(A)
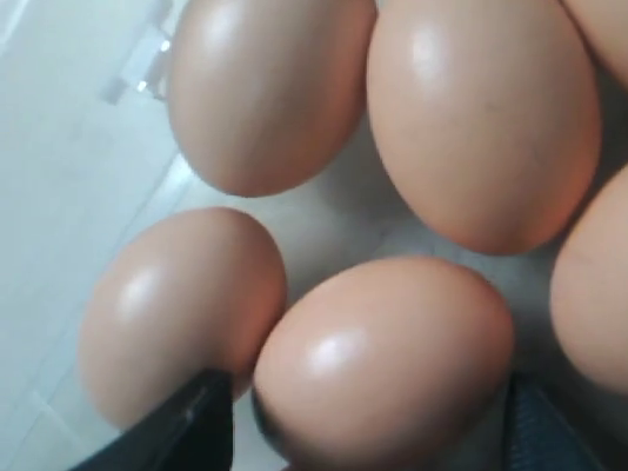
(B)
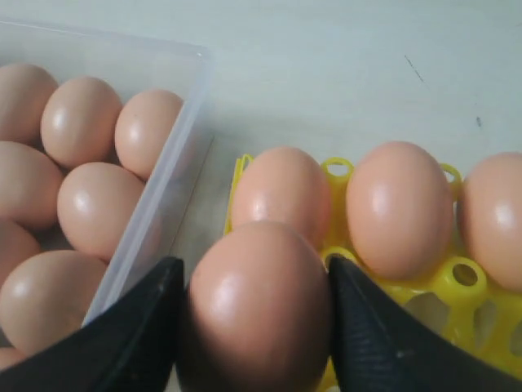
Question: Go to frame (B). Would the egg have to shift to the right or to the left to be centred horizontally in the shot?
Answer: left

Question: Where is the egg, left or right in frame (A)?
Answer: left

